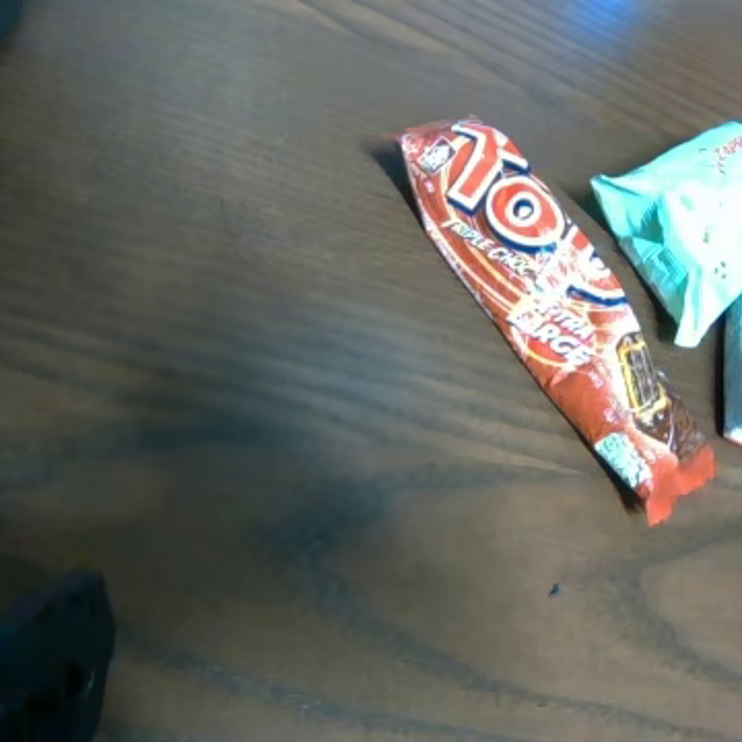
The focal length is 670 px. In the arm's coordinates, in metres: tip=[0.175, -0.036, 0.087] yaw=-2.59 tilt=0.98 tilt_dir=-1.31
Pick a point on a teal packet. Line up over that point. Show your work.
Teal packet: pixel (703, 223)
Spot straight below the gripper: (275, 651)
Offset right in the picture ≈ 0.155 m
Offset up in the picture ≈ 0.169 m
Picture right, in the arm's axes = (cos(yaw), sin(yaw)) = (cos(-2.59), sin(-2.59)) = (-0.852, -0.524)
Picture up, in the arm's axes = (-sin(yaw), cos(yaw)) = (0.524, -0.852)
Move = offset right × picture right + offset up × picture up = 0.155 × (-0.852, -0.524) + 0.169 × (0.524, -0.852) = (-0.044, -0.225) m
New position = tip + move = (0.175, -0.036) + (-0.044, -0.225) = (0.131, -0.261) m
Distance to move = √((-0.044)² + (-0.225)²) = 0.229 m
Lined up before moving (within 0.02 m)? 0.229 ≥ 0.02, so no
